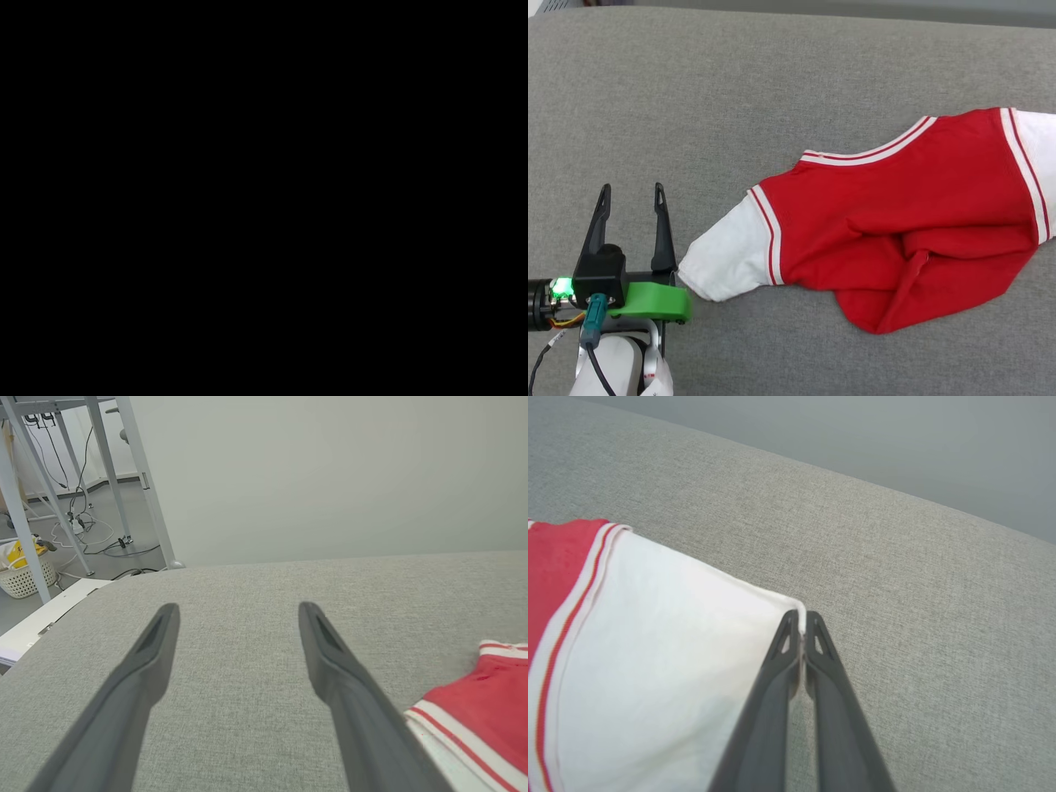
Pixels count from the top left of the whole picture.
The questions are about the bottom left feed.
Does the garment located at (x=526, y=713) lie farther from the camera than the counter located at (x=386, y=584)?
no
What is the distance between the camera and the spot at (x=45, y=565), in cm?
About 115.5 centimeters.
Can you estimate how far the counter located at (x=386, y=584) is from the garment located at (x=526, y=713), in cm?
Roughly 16.5 centimeters.
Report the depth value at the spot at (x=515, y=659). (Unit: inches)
Its depth is about 8.9 inches.
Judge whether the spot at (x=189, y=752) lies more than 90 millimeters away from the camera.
yes
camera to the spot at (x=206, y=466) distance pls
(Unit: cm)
That's 57.3 centimeters.
